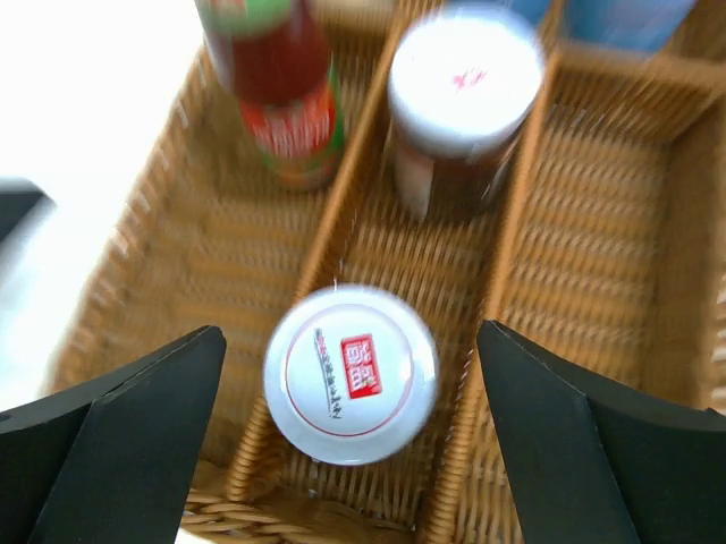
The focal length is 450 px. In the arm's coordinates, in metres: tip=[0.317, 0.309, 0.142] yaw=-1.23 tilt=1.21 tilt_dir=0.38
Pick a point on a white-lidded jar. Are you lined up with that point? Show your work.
White-lidded jar: pixel (352, 362)
Spot straight below the gripper: (354, 339)
Offset right in the picture ≈ -0.002 m
Offset up in the picture ≈ -0.008 m
Picture right, in the arm's axes = (cos(yaw), sin(yaw)) = (cos(-1.23), sin(-1.23)) = (0.334, -0.942)
Picture up, in the arm's axes = (-sin(yaw), cos(yaw)) = (0.942, 0.334)
Move = offset right × picture right + offset up × picture up = -0.002 × (0.334, -0.942) + (-0.008) × (0.942, 0.334) = (-0.008, -0.001) m
New position = tip + move = (0.317, 0.309) + (-0.008, -0.001) = (0.309, 0.308) m
Distance to move = √((-0.008)² + (-0.001)²) = 0.008 m
Lined up (within 0.02 m)? 0.008 < 0.02, so yes
